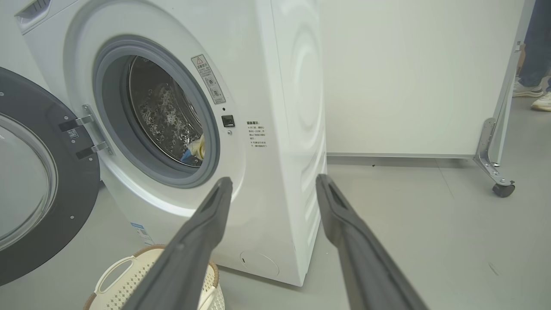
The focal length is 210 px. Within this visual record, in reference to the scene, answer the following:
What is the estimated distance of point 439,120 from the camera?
0.85 m

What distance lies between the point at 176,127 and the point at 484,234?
39.03 inches

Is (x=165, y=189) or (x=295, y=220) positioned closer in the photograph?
(x=295, y=220)

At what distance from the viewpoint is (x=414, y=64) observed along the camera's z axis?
2.580ft

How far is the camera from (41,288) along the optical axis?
2.227 ft

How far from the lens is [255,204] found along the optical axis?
1.434ft

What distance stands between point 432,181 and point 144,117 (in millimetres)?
1082

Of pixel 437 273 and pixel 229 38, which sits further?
pixel 437 273

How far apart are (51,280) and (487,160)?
1.70 metres

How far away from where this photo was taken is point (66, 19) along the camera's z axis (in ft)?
1.24

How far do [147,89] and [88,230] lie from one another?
0.81 meters

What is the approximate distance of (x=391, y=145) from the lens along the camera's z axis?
950 millimetres

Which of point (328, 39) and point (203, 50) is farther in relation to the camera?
point (328, 39)

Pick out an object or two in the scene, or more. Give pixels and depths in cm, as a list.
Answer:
- door (73, 194): 49.5 cm

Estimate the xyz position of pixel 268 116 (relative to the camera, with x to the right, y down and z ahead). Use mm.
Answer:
(-10, -56, 331)

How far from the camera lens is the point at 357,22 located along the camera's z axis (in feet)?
2.55

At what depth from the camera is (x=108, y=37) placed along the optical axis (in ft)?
1.27

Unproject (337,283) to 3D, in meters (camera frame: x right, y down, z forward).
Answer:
(0.167, 0.349, 0.560)
